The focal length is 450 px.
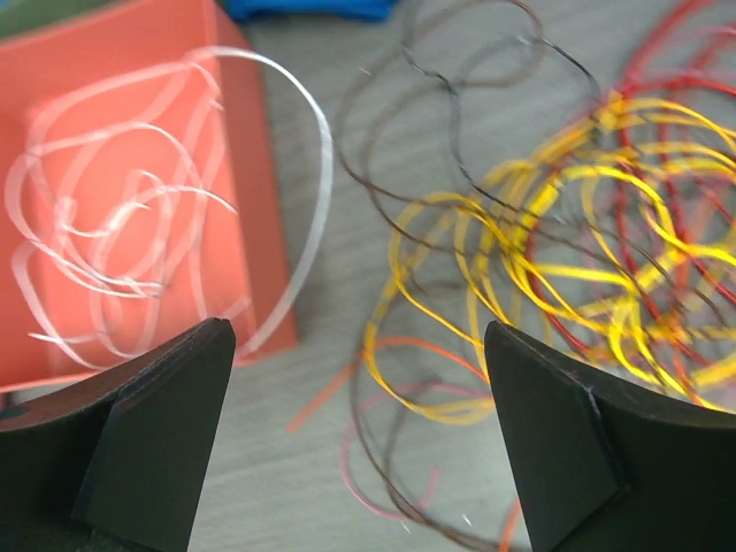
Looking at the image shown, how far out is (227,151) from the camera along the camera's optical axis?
22.0 cm

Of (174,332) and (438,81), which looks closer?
(438,81)

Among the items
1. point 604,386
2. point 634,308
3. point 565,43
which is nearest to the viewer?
point 604,386

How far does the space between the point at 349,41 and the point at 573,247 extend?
17.7 centimetres

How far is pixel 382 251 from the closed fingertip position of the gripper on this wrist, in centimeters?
11.8

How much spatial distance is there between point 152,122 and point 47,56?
63mm

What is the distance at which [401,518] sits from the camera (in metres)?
0.253

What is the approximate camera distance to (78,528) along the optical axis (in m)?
0.071

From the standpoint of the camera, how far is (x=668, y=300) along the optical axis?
0.223 metres

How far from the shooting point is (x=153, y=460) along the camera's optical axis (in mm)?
94

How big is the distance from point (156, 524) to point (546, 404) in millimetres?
89

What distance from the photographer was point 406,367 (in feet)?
0.838

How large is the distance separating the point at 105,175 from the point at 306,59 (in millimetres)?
156

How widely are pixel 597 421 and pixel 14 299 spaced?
0.338 meters

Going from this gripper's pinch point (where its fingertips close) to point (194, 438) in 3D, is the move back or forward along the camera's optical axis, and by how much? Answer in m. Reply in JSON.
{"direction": "back", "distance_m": 0.033}

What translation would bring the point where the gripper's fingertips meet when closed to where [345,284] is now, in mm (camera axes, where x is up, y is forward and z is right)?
(15, 116, -10)

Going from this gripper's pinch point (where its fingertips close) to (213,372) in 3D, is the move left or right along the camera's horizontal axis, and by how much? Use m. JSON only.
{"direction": "left", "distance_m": 0.042}

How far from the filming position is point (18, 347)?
0.284 m

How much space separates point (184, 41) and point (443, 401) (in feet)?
0.852

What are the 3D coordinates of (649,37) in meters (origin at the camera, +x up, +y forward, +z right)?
(0.127, 0.235, 0.147)

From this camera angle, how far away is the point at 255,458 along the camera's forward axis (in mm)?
274

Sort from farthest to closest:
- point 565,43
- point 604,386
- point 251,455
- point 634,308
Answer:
point 251,455, point 565,43, point 634,308, point 604,386

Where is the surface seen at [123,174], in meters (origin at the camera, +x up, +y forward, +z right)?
(0.069, 0.299, -0.164)

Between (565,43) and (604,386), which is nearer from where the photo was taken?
(604,386)

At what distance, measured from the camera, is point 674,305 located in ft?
0.730

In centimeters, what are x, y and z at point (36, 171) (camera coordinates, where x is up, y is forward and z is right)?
(7.4, 31.2, -23.3)

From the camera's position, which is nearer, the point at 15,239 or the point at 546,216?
the point at 546,216
